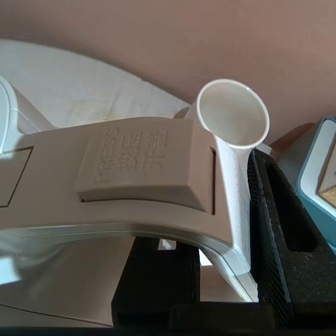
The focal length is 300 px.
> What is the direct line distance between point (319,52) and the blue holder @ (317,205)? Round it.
It's about 14 centimeters.
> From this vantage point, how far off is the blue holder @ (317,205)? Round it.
Roughly 27 centimeters from the viewpoint.
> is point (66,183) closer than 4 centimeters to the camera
No.
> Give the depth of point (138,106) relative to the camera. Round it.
Close to 37 centimeters.
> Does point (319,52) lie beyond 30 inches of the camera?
No.
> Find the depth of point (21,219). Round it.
Roughly 7 centimeters.
